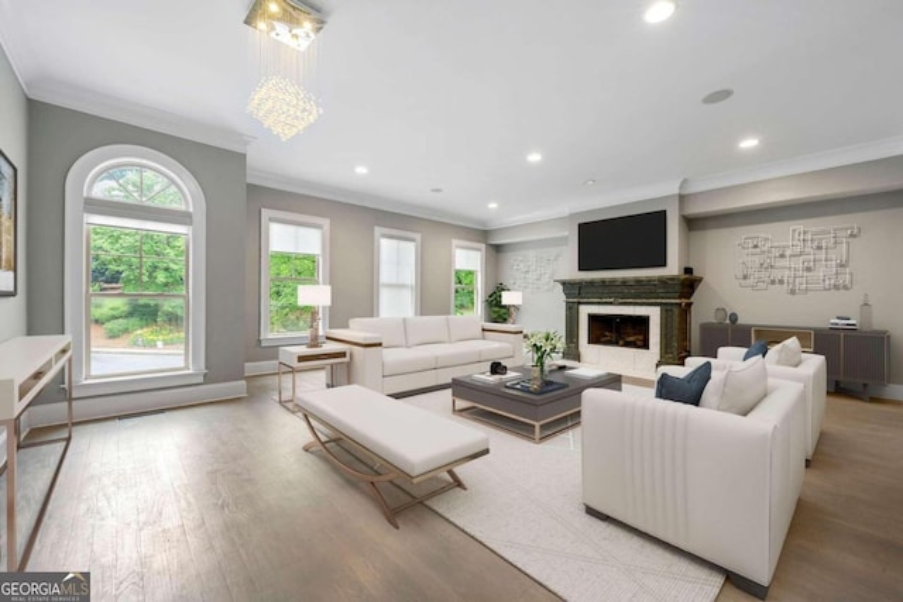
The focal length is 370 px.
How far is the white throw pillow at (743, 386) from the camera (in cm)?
181.2
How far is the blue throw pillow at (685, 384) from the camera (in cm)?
186.7
